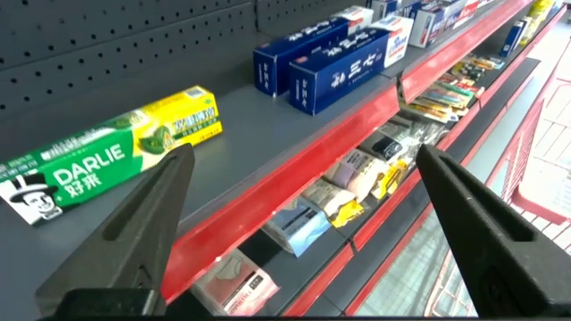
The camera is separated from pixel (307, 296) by 63.8 cm.
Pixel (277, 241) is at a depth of 70.2 cm.
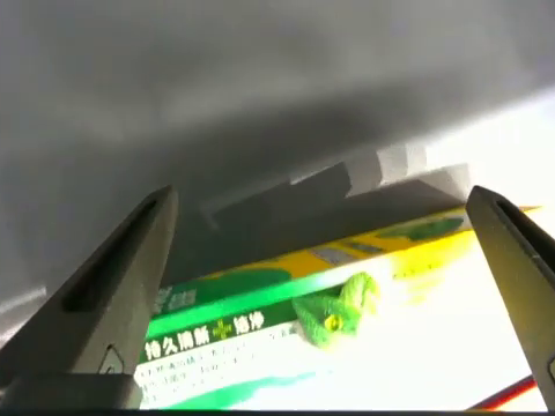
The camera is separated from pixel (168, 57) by 14.8 cm.
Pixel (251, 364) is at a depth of 11.4 cm.
